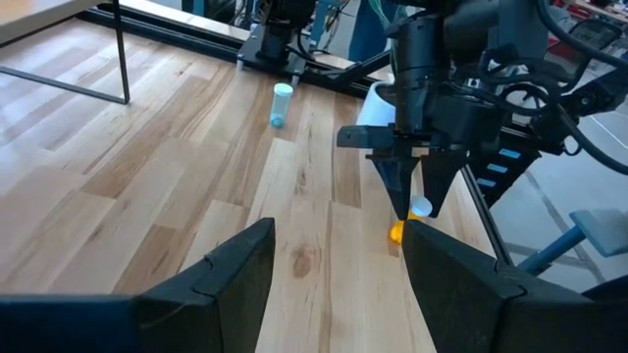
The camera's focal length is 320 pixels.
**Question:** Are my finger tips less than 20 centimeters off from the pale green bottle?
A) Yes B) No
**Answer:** B) No

